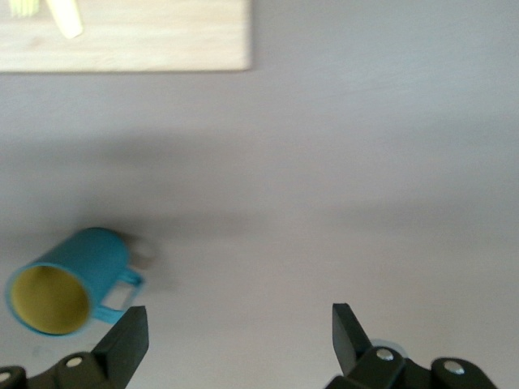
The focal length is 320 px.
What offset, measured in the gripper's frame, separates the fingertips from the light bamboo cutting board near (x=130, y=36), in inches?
It needs 4.6 inches left, 7.9 inches up and 6.8 inches forward.
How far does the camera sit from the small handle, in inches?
It's roughly 12.9 inches from the lens.
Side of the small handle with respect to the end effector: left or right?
From what I can see, left.
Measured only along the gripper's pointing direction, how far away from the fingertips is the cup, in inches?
The cup is 6.6 inches ahead.
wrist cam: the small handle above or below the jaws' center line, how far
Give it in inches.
Estimate: 3.3 inches down.
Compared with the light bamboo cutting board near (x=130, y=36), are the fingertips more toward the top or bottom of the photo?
The fingertips are closer to the bottom edge than the light bamboo cutting board near (x=130, y=36).
